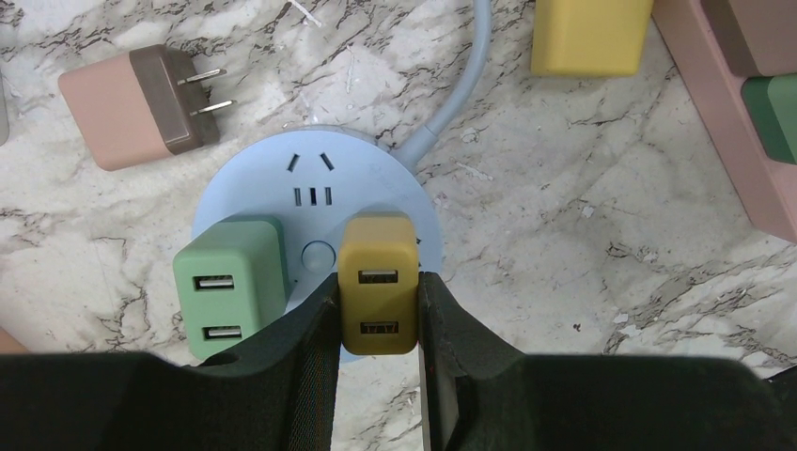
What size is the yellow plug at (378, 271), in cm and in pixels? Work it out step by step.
Actual size: about 4.9 cm
Endpoints: (378, 213), (378, 354)
Size in the image = 354 - 213 = 141 px
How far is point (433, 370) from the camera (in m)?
0.086
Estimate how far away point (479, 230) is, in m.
0.207
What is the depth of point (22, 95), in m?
0.178
